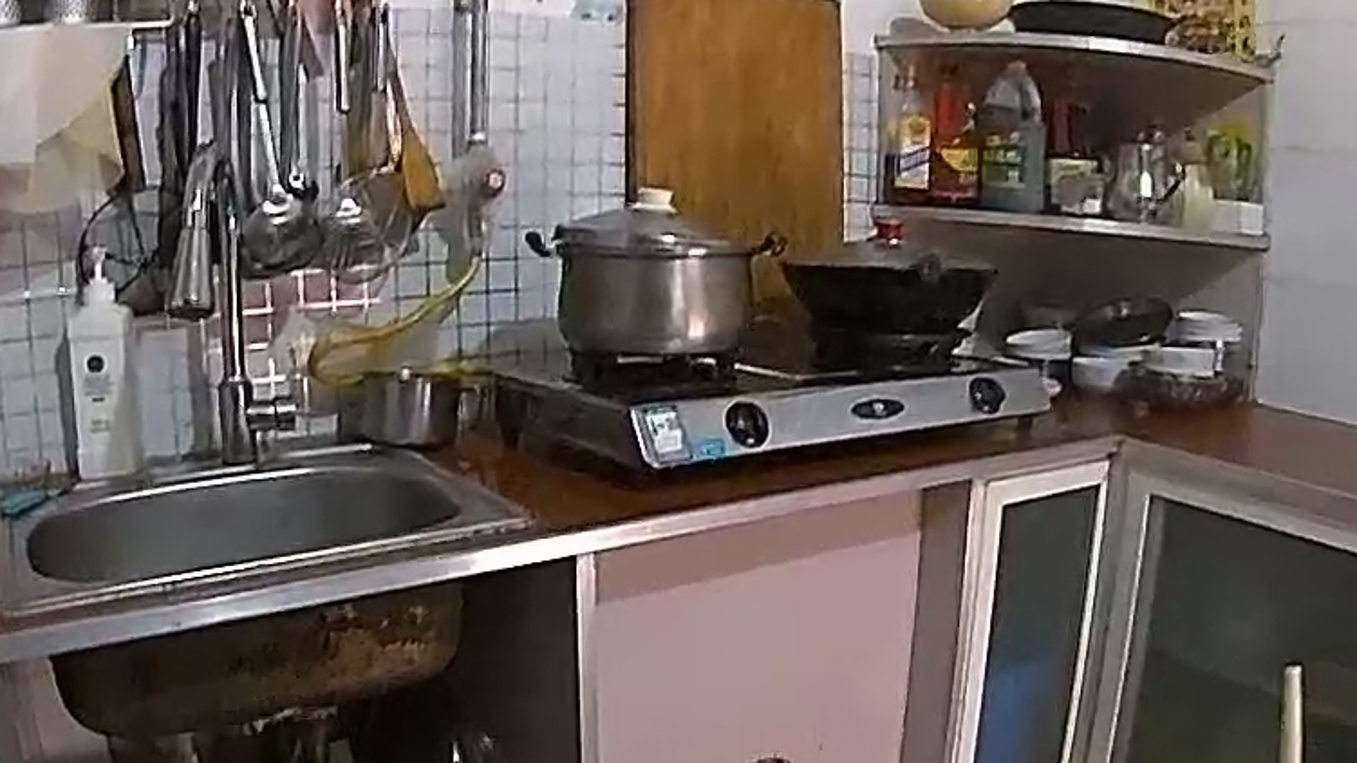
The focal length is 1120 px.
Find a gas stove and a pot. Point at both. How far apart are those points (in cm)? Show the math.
Gas stove: pixel (633, 413), depth: about 118.6 cm
Pot: pixel (653, 282), depth: about 128.5 cm
Difference across the image: about 16.8 cm
Depth difference = 128.5 - 118.6 = 9.9 cm
Straight-line distance = sqrt(difference across the image^2 + depth difference^2) = sqrt(16.8^2 + 9.9^2) = 19.5 cm
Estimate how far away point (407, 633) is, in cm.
109.2
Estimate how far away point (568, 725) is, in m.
1.173
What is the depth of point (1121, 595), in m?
1.604
